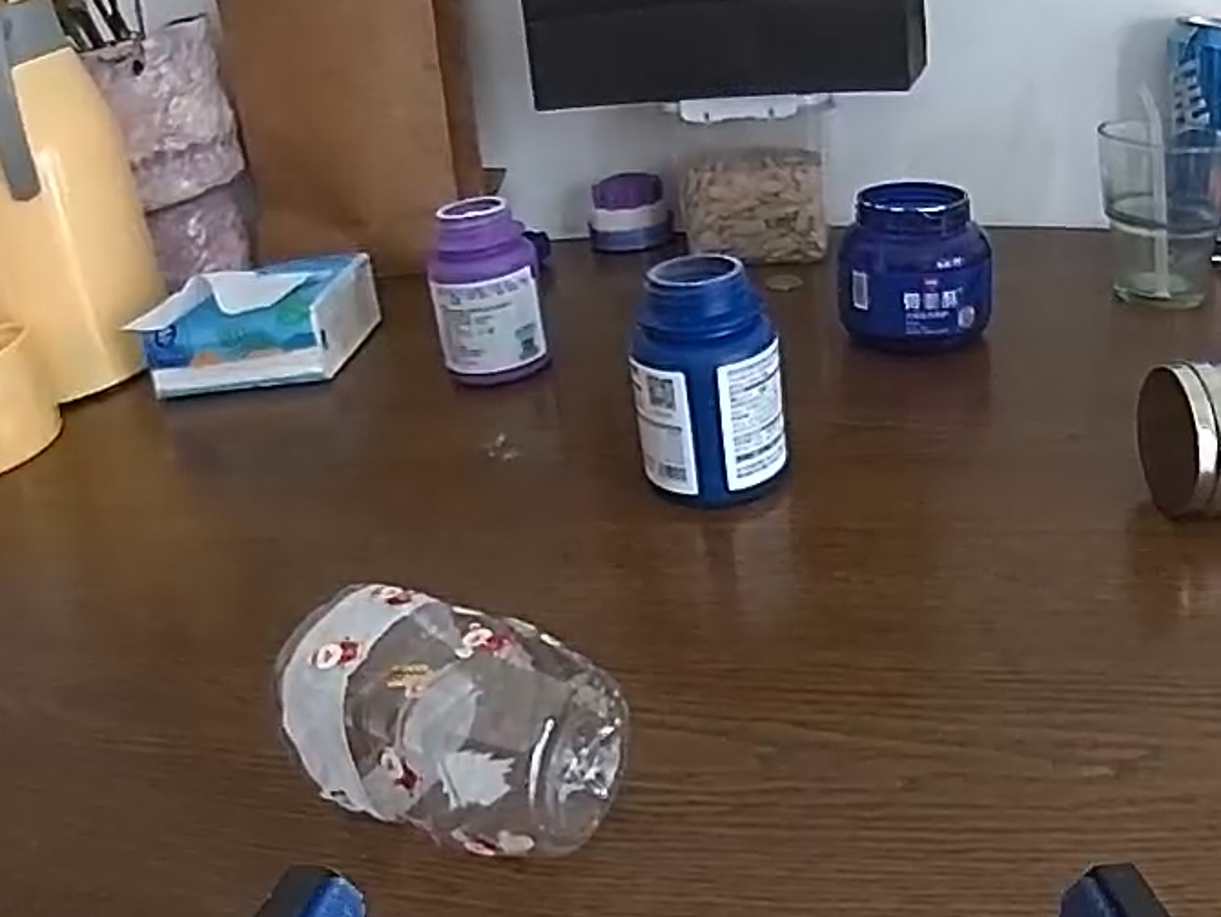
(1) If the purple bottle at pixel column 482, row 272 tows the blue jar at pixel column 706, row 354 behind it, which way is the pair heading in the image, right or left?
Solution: left
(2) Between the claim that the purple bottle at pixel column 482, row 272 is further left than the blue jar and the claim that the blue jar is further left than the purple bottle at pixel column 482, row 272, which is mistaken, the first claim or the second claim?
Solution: the second claim
